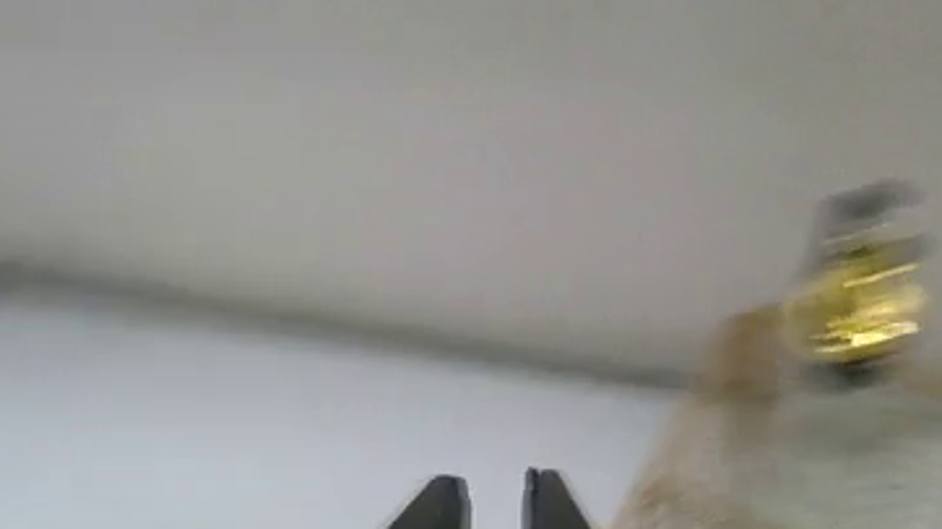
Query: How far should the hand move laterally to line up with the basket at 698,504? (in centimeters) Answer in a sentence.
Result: Seen from the wrist camera, the basket at 698,504 is offset from the fingertips by 7.5 centimeters to the right.
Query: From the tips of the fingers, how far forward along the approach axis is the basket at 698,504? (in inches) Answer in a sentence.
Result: The forward distance from the fingertips along the gripper's pointing direction to the basket at 698,504 is 5.9 inches.
